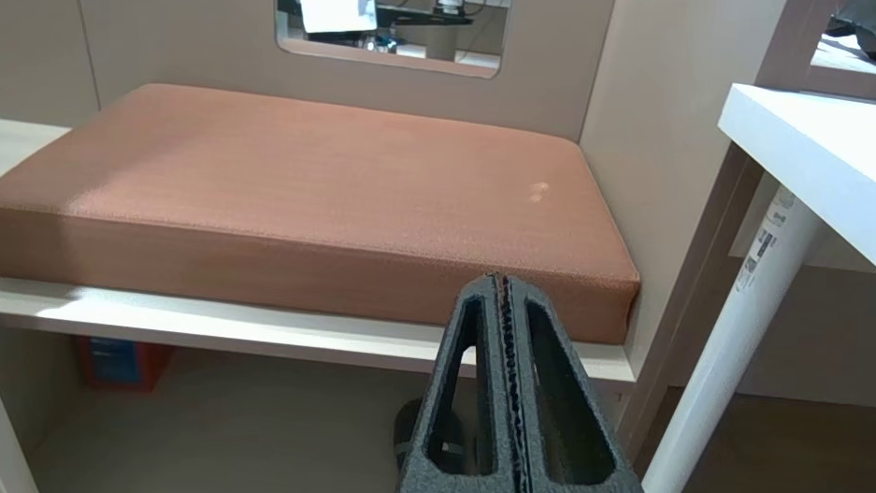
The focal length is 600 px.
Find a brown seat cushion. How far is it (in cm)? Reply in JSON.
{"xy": [290, 183], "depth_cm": 67.3}
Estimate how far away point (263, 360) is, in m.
1.042
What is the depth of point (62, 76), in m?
0.899
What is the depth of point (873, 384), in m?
1.292
